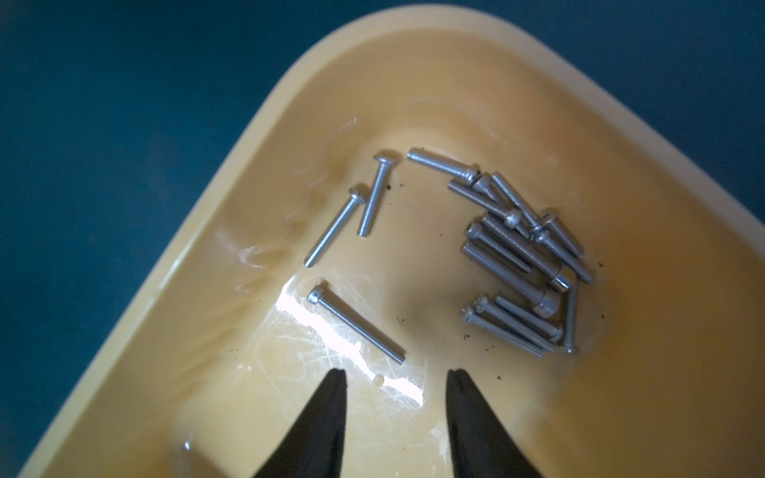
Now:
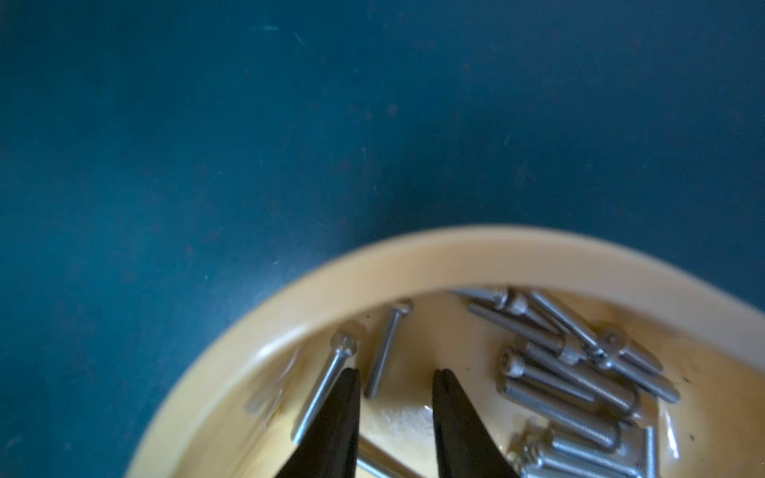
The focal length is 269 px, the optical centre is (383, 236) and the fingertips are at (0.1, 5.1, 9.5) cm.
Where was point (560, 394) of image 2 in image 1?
[505, 261]
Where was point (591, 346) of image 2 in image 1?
[531, 225]
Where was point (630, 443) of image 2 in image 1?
[553, 304]
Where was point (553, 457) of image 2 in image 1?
[494, 307]
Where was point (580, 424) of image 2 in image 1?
[517, 283]
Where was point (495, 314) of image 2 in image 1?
[463, 189]
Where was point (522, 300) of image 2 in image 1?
[485, 180]
